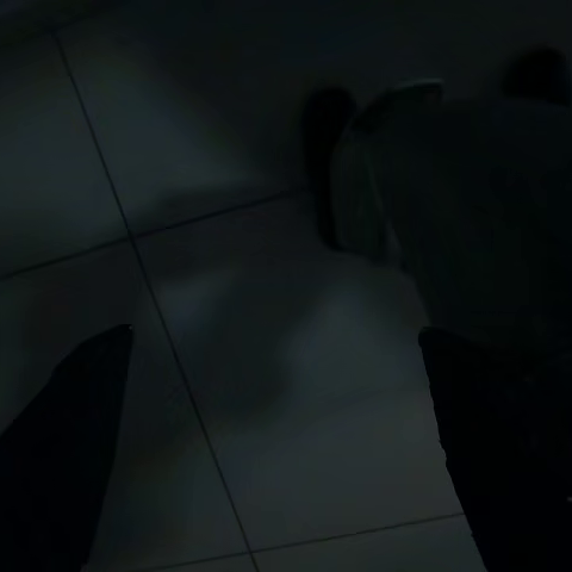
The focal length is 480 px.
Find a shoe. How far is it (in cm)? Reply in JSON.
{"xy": [536, 76], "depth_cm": 48.3}
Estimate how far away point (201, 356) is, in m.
0.62
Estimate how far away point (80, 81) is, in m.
0.52
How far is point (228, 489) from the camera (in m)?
0.69
